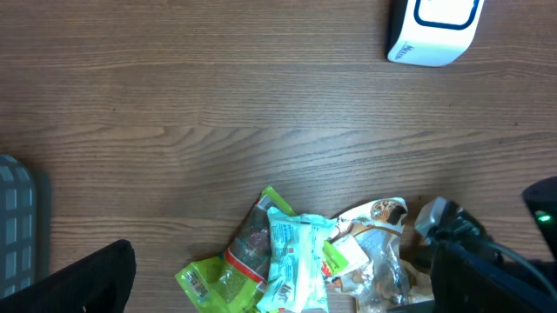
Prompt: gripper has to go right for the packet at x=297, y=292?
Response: yes

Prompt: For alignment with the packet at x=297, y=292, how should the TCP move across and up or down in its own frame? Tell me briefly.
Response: Shift 2.0 centimeters to the right and 20.3 centimeters down.

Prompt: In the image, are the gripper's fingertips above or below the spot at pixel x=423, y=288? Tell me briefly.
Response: The gripper's fingertips appear above the spot at pixel x=423, y=288 in the image.

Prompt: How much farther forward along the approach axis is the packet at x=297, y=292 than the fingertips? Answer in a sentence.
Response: In the pointing direction, the distance still to close between the jaws and the packet at x=297, y=292 is 14.6 centimeters.

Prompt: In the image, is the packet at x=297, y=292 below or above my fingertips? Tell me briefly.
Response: In the image, the packet at x=297, y=292 is below the fingertips.

